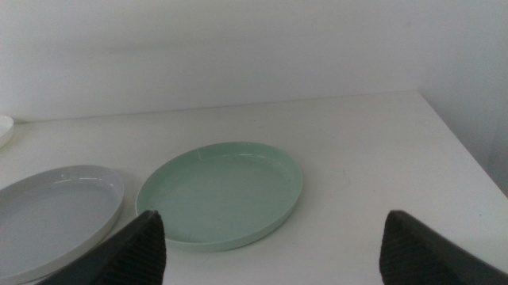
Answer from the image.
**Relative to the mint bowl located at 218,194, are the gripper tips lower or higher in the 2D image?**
lower

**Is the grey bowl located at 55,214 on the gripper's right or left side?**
left

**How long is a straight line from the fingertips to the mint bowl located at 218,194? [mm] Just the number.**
294

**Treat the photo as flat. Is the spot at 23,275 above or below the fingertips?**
below

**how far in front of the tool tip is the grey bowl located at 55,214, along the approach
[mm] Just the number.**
252

